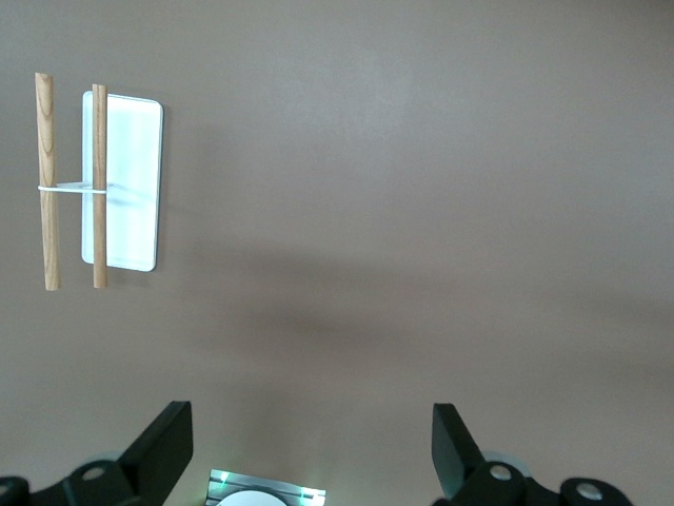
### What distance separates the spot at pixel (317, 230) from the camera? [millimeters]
580 mm

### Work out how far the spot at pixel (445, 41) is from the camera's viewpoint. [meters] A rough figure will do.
0.52 m

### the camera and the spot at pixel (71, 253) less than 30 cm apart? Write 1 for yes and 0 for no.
0

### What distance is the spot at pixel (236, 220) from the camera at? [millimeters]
580 mm

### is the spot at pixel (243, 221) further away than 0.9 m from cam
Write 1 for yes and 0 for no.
0

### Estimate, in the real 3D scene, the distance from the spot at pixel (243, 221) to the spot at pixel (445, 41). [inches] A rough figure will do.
14 in

